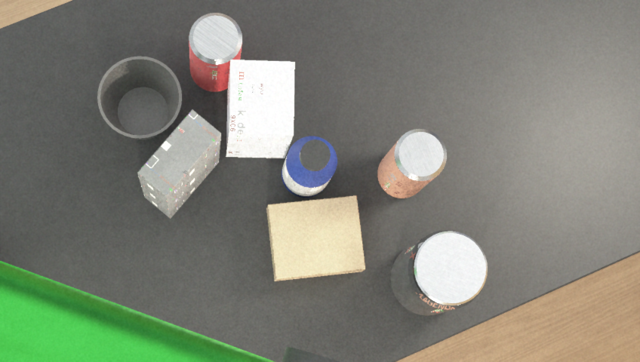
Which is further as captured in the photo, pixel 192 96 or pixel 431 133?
pixel 192 96

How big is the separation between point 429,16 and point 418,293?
0.344 m

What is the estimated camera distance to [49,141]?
1.404 metres

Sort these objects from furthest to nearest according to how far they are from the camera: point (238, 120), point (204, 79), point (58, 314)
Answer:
point (204, 79) > point (238, 120) > point (58, 314)

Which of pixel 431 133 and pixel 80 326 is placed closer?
pixel 80 326

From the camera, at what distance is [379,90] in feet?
4.743

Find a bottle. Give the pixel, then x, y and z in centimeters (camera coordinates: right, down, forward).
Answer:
(309, 167), at (-1.1, -1.4, 129.5)

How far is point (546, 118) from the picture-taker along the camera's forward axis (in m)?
1.458

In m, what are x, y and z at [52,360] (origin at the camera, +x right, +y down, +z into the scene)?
(-0.176, 0.118, 0.859)

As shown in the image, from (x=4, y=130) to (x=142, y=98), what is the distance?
0.150m

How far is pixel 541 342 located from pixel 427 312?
0.945 meters

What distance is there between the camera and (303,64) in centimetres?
144.3

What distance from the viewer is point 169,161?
4.067ft

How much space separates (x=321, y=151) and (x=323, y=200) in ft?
0.333

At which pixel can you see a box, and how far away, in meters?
(180, 164), 1.240 meters

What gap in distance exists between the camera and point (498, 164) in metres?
1.446

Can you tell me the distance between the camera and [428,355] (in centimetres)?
223.3

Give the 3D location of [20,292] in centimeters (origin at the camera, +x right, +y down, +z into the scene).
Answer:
(-19.6, 7.3, 85.8)

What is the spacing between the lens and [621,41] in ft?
4.856
